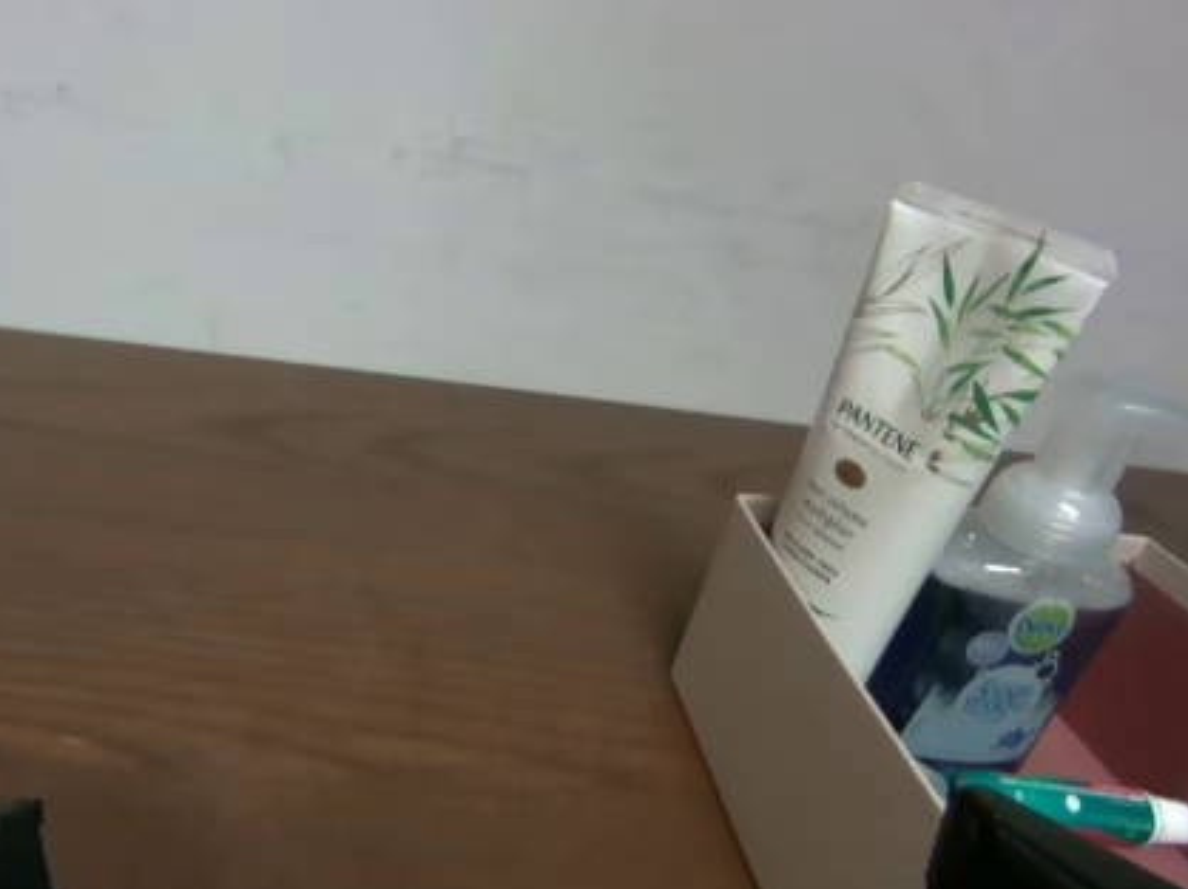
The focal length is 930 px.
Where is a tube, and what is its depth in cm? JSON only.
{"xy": [981, 296], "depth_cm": 26.3}
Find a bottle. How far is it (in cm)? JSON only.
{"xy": [1018, 609], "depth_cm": 31.8}
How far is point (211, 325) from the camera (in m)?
0.587
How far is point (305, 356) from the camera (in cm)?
60.4
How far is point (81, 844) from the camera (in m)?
0.279
